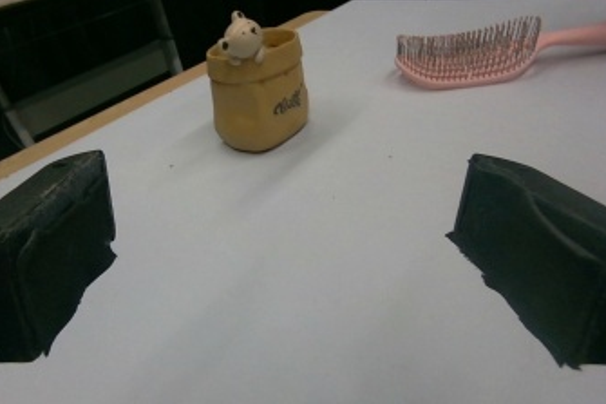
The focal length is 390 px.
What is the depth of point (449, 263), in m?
0.203
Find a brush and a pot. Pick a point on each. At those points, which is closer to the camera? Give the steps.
Brush: pixel (471, 51), depth ≈ 36.6 cm
Pot: pixel (257, 93), depth ≈ 29.6 cm
Comparison: 29.6 < 36.6
Answer: pot
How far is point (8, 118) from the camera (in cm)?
147.7
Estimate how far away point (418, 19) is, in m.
0.533
